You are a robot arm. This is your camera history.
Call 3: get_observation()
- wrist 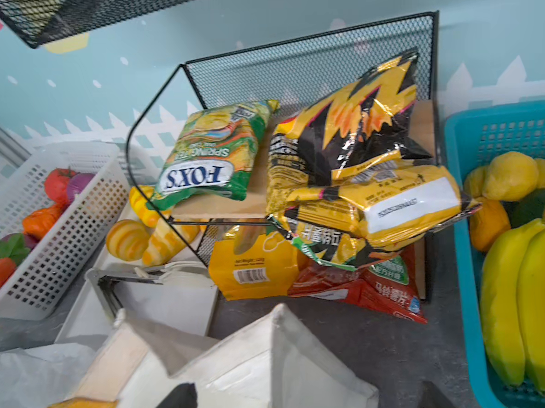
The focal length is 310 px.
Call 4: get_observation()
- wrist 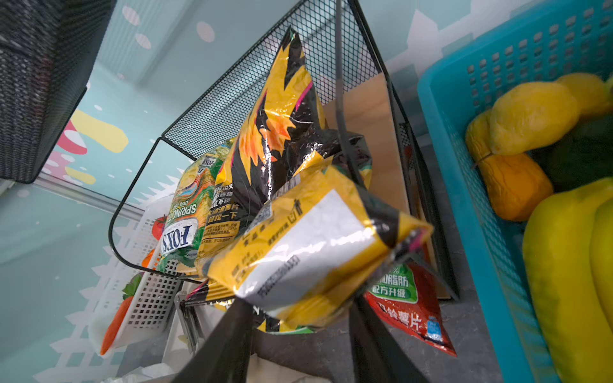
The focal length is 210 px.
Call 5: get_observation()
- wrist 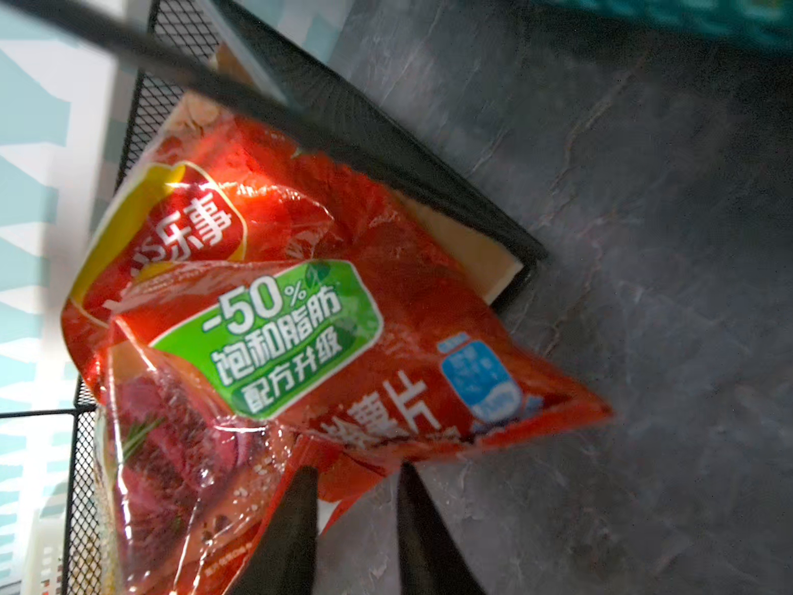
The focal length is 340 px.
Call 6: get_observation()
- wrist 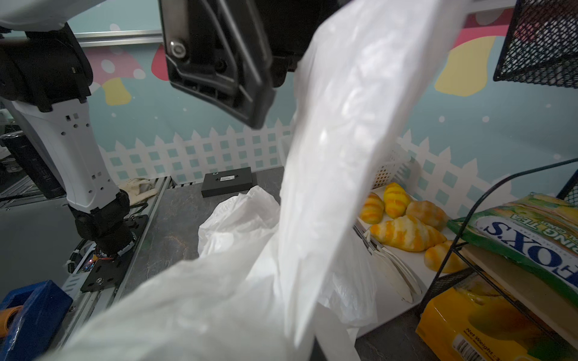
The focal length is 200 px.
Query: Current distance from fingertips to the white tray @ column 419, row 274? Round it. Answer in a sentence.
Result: I estimate 16 inches.
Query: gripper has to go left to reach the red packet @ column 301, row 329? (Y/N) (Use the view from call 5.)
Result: Y
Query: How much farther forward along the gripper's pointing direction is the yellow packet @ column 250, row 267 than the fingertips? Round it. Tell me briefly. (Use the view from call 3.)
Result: 11 inches or so.
